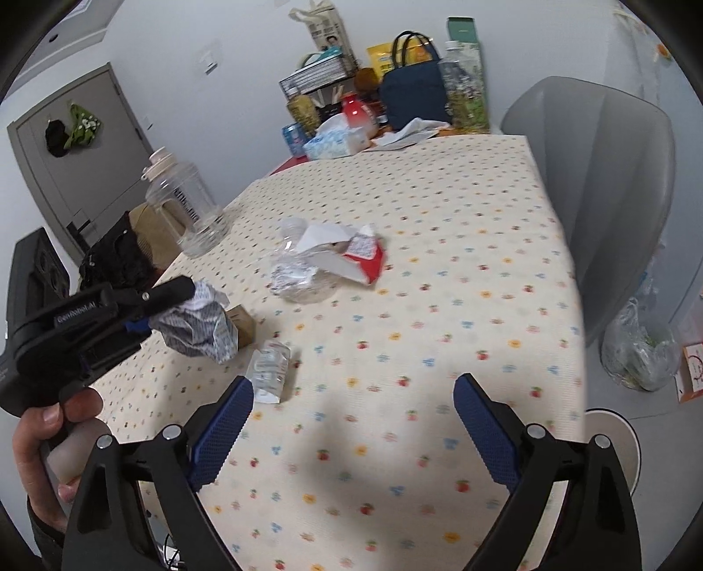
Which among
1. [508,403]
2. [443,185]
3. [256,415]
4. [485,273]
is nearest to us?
[508,403]

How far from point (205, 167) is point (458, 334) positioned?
165.0 cm

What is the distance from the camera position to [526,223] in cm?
23.6

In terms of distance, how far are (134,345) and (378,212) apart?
0.31 meters

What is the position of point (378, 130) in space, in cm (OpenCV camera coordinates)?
(7.3, -47.2, 63.9)

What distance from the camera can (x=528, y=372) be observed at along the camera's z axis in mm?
145

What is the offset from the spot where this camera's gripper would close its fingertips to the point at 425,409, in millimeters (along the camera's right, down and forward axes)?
(45, 31, 27)

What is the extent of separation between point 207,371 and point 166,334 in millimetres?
98

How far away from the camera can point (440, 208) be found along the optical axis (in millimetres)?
300

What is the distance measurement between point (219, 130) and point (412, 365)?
58.27 inches

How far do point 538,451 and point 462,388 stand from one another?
4.7cm

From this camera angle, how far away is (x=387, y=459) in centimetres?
14.2

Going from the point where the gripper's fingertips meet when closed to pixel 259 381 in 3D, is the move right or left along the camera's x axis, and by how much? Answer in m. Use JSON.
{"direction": "left", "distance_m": 0.068}

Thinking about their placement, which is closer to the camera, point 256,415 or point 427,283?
point 256,415

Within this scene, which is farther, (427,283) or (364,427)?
(427,283)

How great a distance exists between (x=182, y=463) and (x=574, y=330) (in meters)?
0.23

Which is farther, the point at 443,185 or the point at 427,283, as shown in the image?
the point at 443,185

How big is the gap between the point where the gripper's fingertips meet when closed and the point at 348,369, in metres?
0.07

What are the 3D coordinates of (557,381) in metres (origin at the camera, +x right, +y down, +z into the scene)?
(0.133, 0.052, 0.132)

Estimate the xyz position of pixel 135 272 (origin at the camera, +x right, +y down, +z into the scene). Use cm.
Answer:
(-62.0, -8.4, 59.2)

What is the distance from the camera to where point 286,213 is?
0.44 metres

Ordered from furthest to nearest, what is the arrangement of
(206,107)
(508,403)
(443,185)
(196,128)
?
1. (196,128)
2. (206,107)
3. (443,185)
4. (508,403)

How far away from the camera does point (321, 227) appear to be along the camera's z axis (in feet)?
0.93

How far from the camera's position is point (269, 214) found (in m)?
0.46

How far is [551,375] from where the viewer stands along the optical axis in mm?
136

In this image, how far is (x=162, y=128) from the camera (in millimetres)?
1104

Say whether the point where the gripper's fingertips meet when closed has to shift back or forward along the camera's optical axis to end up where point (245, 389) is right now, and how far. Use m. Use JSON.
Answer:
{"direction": "back", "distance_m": 0.030}
